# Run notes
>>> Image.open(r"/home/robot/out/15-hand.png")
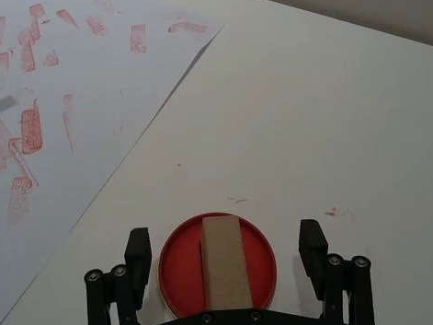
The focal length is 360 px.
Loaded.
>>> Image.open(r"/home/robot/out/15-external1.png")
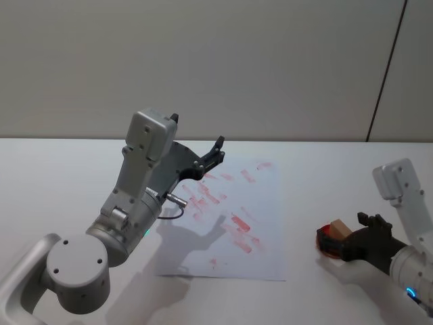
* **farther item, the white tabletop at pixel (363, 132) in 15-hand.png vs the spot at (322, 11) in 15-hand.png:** the spot at (322, 11) in 15-hand.png
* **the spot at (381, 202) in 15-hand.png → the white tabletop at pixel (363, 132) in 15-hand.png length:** 6.1 cm
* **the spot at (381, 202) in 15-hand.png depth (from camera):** 25.0 cm
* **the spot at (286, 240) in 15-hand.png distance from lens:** 23.3 cm
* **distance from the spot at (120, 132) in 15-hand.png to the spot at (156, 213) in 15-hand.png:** 7.2 cm
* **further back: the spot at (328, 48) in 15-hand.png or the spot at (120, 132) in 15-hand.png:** the spot at (328, 48) in 15-hand.png
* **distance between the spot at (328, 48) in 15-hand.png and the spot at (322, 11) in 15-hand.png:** 6.8 cm
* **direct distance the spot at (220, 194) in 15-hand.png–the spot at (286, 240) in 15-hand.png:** 5.2 cm
